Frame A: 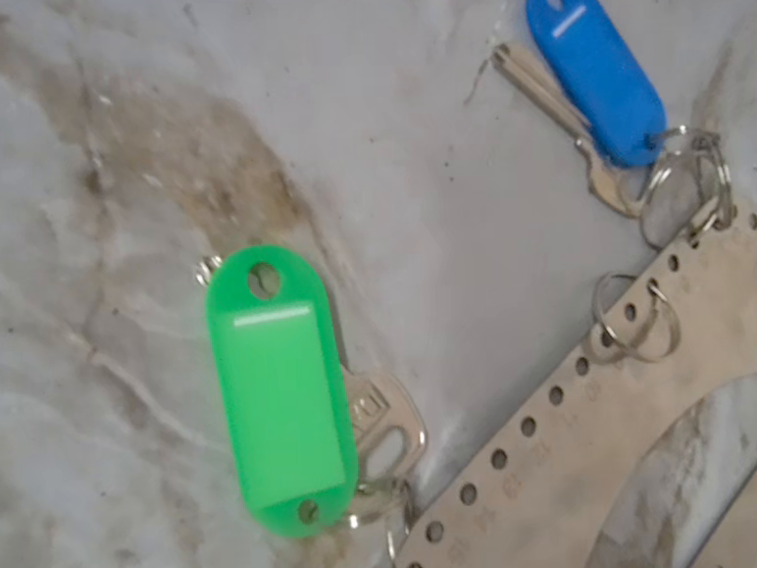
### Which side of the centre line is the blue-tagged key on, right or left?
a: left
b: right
b

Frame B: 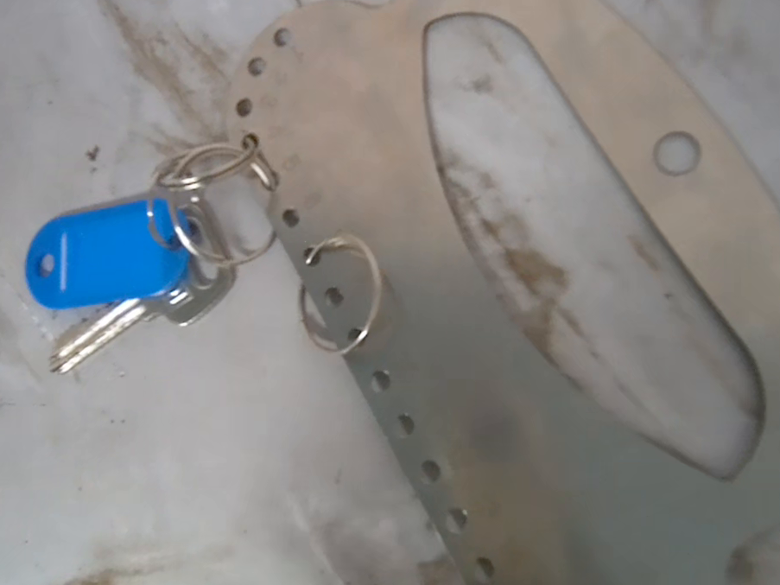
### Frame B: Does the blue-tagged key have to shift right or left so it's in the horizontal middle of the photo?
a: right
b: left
a

